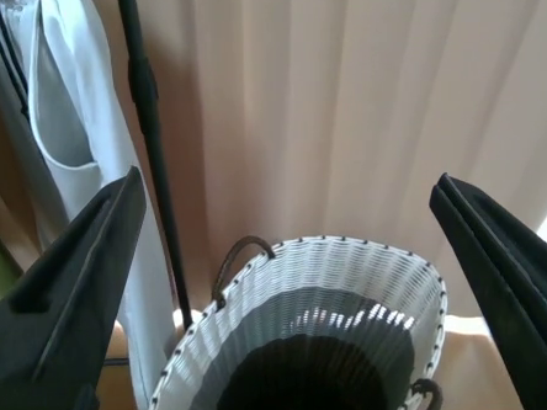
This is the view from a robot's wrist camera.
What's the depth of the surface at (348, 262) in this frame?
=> 72.8 centimeters.
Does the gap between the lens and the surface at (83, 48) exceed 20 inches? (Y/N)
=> N.
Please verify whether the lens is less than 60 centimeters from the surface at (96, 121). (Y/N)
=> Y.
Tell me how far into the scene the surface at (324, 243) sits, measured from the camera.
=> 68.7 centimeters.
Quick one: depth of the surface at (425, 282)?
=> 67.3 centimeters.
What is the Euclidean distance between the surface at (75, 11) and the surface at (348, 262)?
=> 57.8 centimeters.
